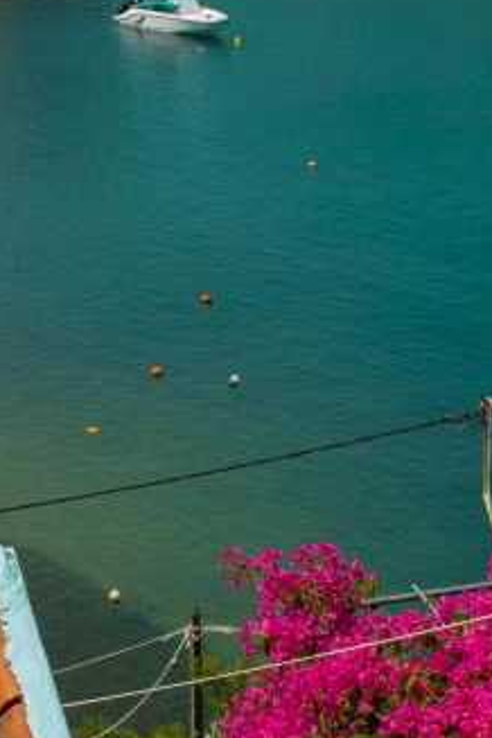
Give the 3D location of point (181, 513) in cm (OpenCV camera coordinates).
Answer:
(-102, 229, 3115)

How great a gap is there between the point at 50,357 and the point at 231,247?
8006 millimetres

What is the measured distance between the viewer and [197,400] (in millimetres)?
35275

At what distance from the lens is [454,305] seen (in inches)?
1598

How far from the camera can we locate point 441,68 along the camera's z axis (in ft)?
199

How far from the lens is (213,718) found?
2477cm

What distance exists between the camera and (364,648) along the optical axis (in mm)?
14063

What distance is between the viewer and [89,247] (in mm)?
44408

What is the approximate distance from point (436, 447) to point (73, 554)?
23.1 ft

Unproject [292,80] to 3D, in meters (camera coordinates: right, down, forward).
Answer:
(1.40, -8.75, 59.20)

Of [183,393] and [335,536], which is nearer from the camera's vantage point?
[335,536]

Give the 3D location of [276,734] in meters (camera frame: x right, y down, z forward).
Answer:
(0.21, 2.55, 13.77)

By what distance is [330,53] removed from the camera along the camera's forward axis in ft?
204

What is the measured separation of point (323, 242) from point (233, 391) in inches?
384

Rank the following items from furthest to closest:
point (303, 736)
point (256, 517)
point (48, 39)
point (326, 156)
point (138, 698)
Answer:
point (48, 39)
point (326, 156)
point (256, 517)
point (138, 698)
point (303, 736)

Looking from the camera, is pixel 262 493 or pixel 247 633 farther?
pixel 262 493

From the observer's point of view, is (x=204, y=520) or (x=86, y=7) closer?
(x=204, y=520)

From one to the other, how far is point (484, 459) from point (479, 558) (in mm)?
1544

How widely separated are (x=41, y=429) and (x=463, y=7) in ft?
127

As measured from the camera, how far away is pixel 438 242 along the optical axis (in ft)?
147

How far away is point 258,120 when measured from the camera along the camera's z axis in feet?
181

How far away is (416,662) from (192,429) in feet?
64.5

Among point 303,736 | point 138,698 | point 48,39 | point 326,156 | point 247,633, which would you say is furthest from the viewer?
point 48,39
